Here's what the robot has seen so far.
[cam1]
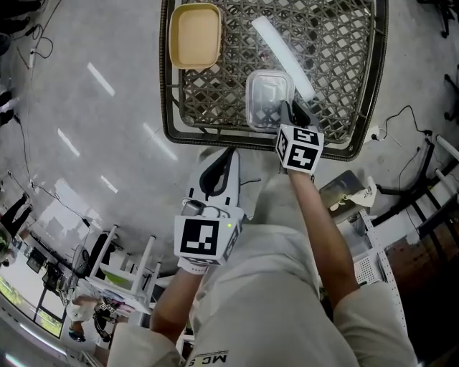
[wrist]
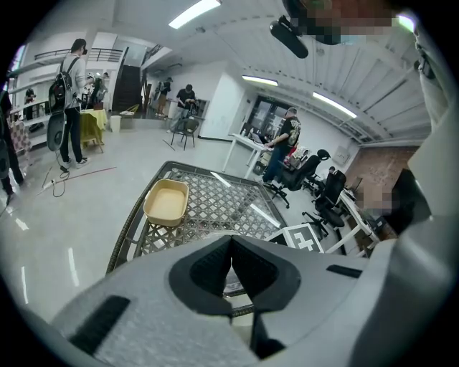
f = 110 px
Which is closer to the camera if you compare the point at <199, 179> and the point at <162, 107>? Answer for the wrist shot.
Out of the point at <199, 179> and the point at <162, 107>, closest to the camera is the point at <199, 179>.
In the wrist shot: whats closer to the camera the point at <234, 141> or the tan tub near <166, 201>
Of the point at <234, 141> and the tan tub near <166, 201>, the lower depth value goes to the tan tub near <166, 201>.
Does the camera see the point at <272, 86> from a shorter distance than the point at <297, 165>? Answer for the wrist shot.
No.
